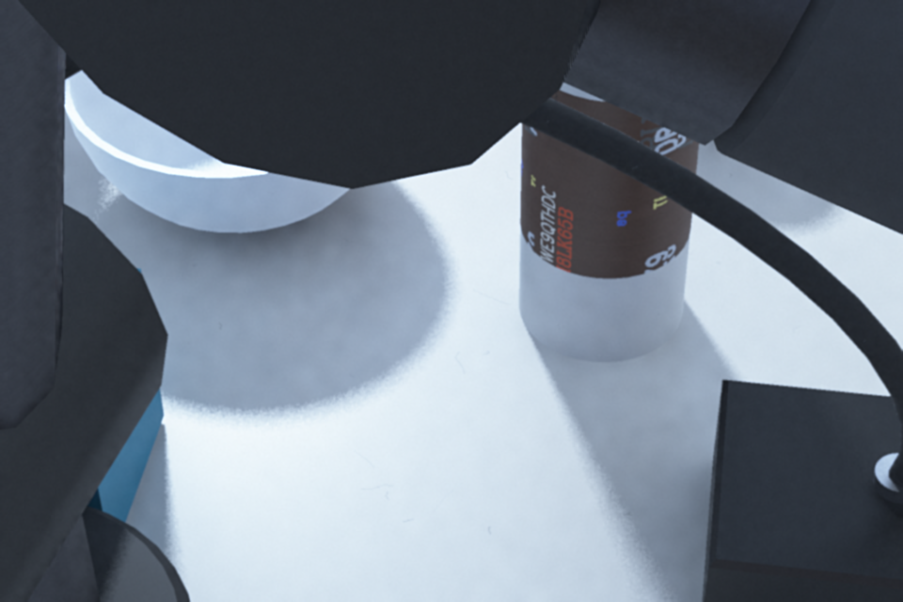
How much distance separates the camera from the spot at pixel (541, 340) (inches)? Just the number. 27.4
At what distance from the camera does the spot at pixel (855, 416) appear (inches)? Just the number. 24.1
In three-dimensional space, how far apart are the spot at pixel (855, 416) and the spot at pixel (728, 479) (inches)? Just the number. 2.0
When you look at this picture and think about how far things are from the camera, which would you say is nearer, the spot at pixel (91, 365) or the spot at pixel (825, 83)? spot at pixel (825, 83)
The spot at pixel (728, 479): less than 50 inches from camera? Yes
how far the spot at pixel (27, 97) from the spot at pixel (91, 365)
I need it in inches. Just the number. 4.3
The spot at pixel (27, 97) and the spot at pixel (895, 541): which is further from the camera? spot at pixel (895, 541)
